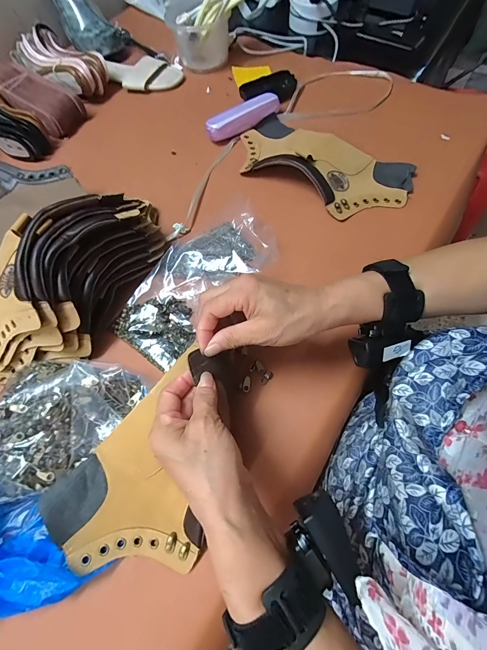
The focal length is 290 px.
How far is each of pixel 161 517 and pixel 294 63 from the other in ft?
2.668

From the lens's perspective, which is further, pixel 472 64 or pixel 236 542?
pixel 472 64

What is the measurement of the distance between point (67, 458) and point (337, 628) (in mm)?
285

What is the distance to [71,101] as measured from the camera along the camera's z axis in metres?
0.559

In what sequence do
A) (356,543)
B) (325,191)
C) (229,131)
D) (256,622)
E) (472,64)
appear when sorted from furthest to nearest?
(472,64) > (229,131) > (325,191) > (356,543) > (256,622)

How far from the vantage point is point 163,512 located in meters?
0.299

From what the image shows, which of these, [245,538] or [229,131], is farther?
[229,131]

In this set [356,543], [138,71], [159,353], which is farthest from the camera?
[138,71]

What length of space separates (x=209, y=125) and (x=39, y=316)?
0.419m

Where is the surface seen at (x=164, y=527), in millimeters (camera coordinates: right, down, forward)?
(-78, 199, 296)

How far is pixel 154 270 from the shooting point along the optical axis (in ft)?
1.383

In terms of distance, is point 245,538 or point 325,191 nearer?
point 245,538

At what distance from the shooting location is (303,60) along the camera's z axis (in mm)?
594

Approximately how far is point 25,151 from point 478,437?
0.764 metres

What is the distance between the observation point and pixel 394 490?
21.7 centimetres

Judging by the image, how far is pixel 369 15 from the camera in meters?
0.665

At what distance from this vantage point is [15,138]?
52.2cm

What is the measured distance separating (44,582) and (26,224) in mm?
346

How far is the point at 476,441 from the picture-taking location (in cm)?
19.5

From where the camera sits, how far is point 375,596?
0.586 feet

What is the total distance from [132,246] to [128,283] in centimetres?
5.2

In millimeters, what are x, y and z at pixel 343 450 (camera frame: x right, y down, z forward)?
(115, 143, 337)

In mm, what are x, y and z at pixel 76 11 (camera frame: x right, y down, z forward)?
(-364, -687, 644)
